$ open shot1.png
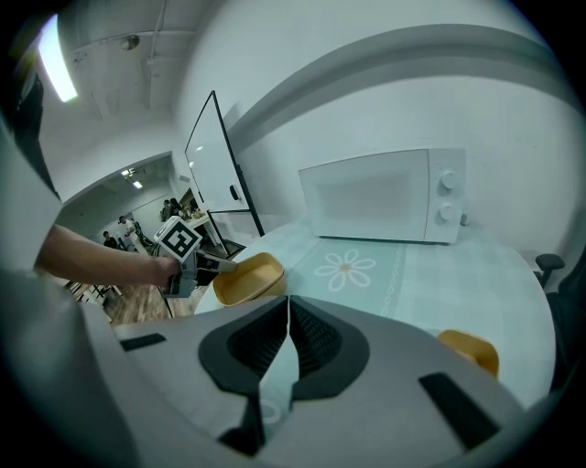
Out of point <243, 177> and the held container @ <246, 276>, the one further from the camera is point <243, 177>.
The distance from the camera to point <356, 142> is 23.2 inches.
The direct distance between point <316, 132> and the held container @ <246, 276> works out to 31.9 inches.
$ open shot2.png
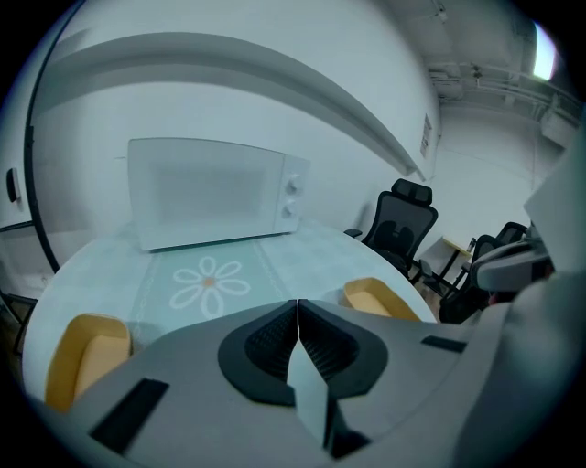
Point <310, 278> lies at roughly 12.0 inches from the camera.
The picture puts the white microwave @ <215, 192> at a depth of 11.1 inches.
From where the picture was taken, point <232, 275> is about 10.4 inches away.
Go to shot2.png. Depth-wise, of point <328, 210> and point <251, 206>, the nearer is point <251, 206>.
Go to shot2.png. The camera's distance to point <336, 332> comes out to 2.4 inches.
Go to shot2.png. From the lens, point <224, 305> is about 7.8 inches away.
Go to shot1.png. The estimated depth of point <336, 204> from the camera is 15.9 inches.
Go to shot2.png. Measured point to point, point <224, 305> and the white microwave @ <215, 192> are 9.3 inches apart.
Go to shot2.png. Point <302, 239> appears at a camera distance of 18.6 inches.
